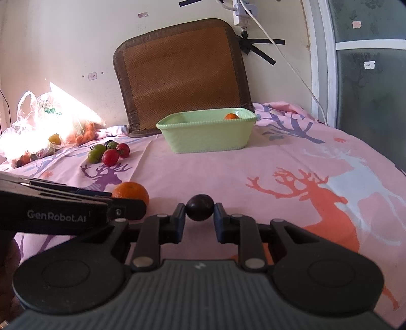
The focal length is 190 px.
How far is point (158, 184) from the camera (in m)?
0.233
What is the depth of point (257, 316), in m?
0.034
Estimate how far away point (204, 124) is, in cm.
28.4
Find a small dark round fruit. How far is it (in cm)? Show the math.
Position in the image: (200, 207)
Edges: (199, 194), (199, 221)
Size in the image = 221 - 194 = 27 px
Physical size ~ 2.1 cm
Depth = focal length * physical size / size in the image = 190 * 2.1 / 27 = 14.8 cm
